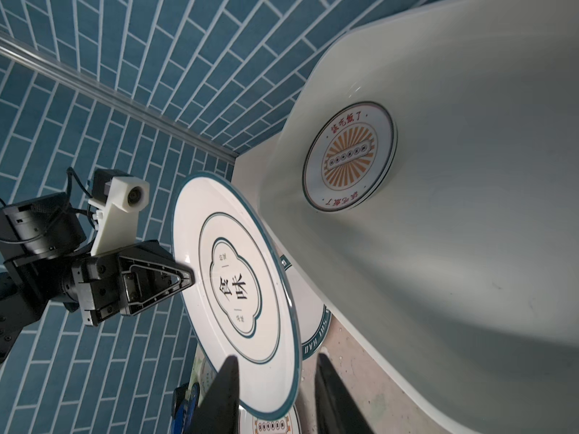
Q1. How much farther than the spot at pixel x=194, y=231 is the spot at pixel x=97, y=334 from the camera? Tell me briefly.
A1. The spot at pixel x=97, y=334 sits 38.5 cm further back.

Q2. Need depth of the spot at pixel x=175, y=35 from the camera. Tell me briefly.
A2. I'd say 46.5 cm.

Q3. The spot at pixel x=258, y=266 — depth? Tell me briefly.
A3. Close to 15.7 cm.

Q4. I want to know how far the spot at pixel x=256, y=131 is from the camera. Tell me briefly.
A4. Its depth is about 73.6 cm.

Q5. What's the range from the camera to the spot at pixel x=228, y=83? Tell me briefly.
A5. It's roughly 56.5 cm from the lens.

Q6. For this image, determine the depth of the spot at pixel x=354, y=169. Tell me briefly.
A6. The depth is 41.1 cm.

